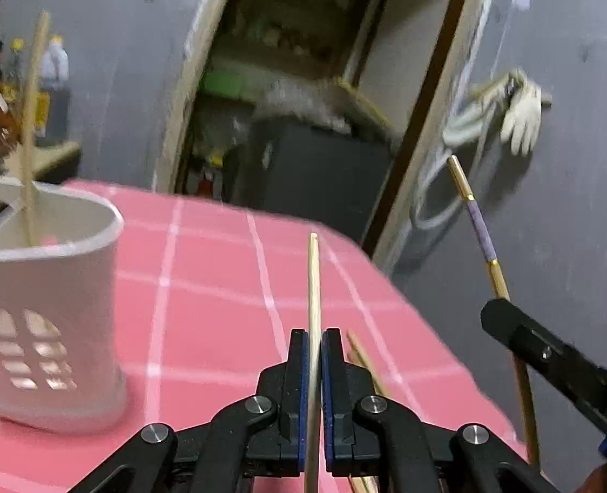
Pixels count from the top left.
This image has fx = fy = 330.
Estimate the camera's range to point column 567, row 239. 593 millimeters.
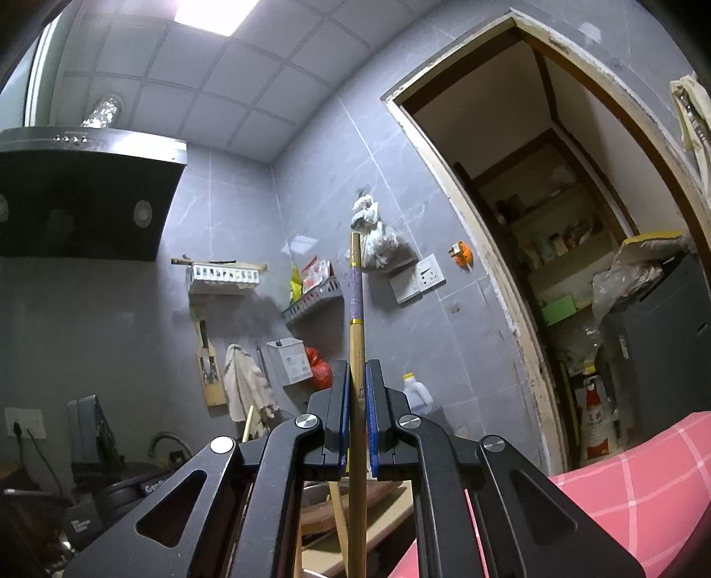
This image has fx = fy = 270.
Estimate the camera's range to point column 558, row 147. 1341 millimeters.
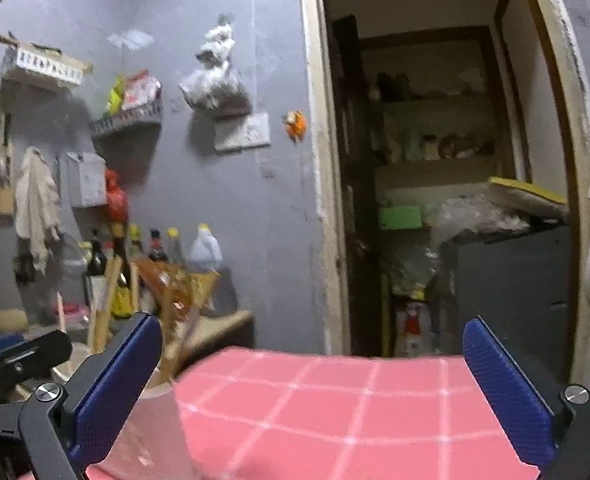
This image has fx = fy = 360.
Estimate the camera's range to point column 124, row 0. 1126 millimeters.
